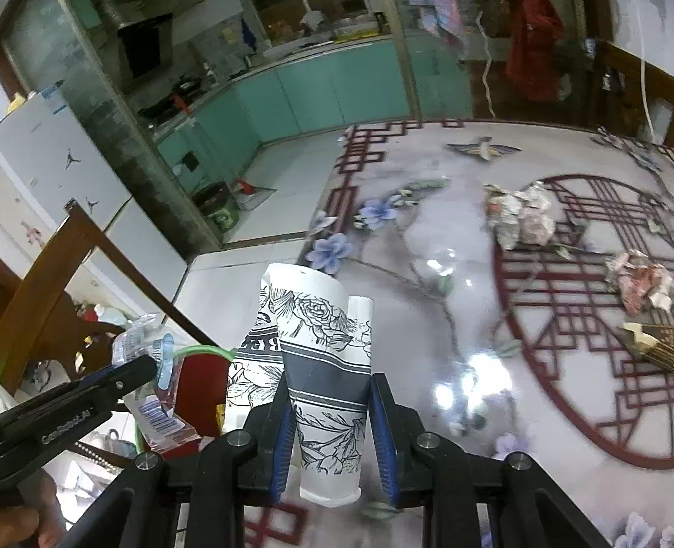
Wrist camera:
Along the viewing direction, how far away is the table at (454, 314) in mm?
~286 mm
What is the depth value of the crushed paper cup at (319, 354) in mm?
~112 mm
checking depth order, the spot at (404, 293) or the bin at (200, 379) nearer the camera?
the spot at (404, 293)
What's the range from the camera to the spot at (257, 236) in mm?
~1782 mm
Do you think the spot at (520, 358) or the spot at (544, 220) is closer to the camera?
the spot at (520, 358)
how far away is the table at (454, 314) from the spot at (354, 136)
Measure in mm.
~459 mm
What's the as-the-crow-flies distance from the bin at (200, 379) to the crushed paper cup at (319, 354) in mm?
~487 mm
